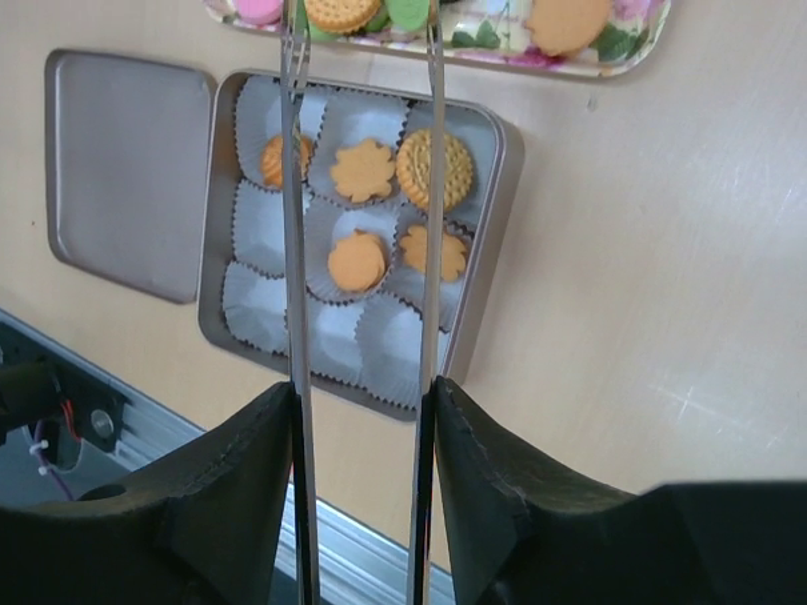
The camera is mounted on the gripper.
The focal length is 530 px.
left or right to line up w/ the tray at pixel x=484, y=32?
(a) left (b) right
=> (b) right
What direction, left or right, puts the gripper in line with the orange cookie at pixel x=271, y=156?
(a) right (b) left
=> (b) left
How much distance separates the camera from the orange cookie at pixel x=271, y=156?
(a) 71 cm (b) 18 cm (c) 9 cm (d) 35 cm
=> (d) 35 cm
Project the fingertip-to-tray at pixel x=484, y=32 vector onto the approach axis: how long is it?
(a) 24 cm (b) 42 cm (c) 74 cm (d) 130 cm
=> (a) 24 cm
